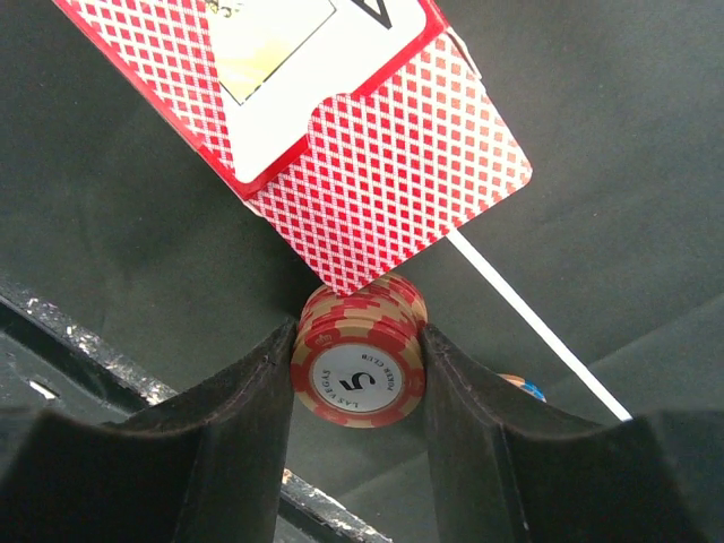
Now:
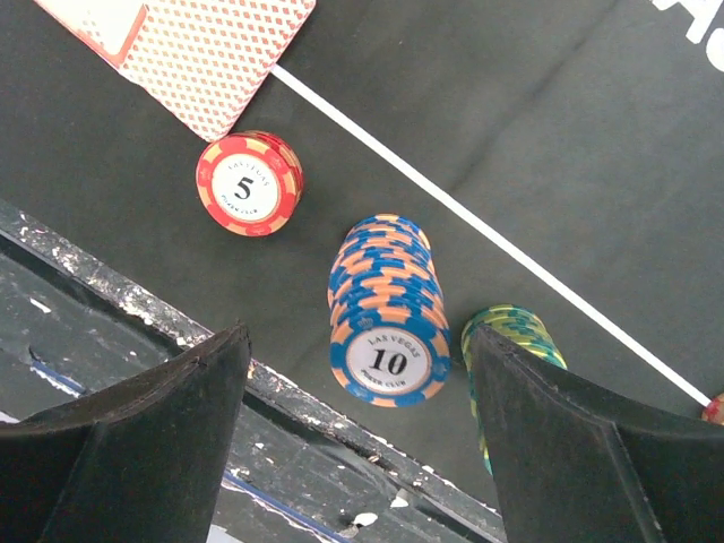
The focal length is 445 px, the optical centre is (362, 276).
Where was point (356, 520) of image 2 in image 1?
out of view
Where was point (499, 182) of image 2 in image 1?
[645, 364]
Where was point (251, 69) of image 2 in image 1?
[426, 233]
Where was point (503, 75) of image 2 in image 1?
[696, 267]
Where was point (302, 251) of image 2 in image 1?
hidden
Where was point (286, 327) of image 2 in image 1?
[352, 456]
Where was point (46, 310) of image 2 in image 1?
[49, 396]
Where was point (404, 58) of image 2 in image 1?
[591, 230]
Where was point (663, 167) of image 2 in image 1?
out of view
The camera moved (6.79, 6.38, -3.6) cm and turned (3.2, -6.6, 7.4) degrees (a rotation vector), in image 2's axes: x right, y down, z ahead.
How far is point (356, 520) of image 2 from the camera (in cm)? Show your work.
Same point in image 1: out of view, so can't triangulate
Depth ≈ 30.1 cm
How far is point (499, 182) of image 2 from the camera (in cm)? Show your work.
Same point in image 1: (645, 364)
Lens distortion: small
Corrected for the turn = (645, 364) rotated by (-3.2, 6.6, -7.4) degrees = (739, 354)
Shift in x = 739 - 499 = 240 px
Pixels from centre = 739 - 362 = 377 px
Depth = (focal length * move right - pixels from centre * move ahead) / shift = (445 * 6.79 - 377 * (-3.6)) / 240 = (3021.55 - (-1357.2)) / 240 = 4378.75 / 240 = 18.2 cm
